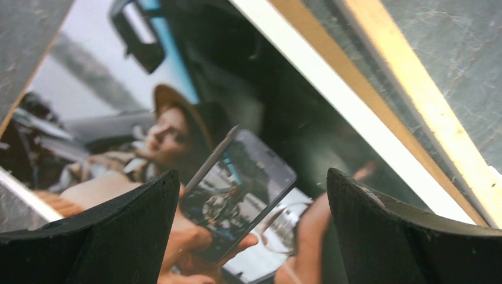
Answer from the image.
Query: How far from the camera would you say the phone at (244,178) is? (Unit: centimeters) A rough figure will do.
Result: 22 cm.
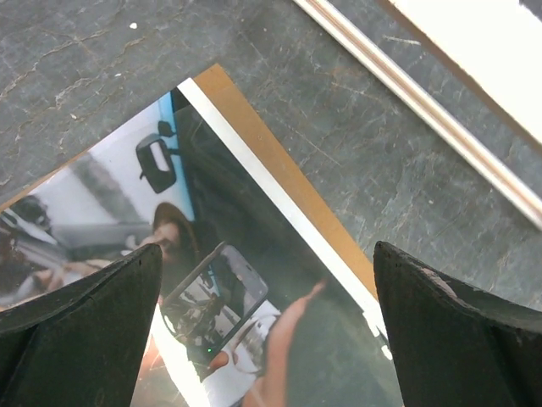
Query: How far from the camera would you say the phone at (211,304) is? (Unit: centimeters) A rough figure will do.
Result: 35 cm.
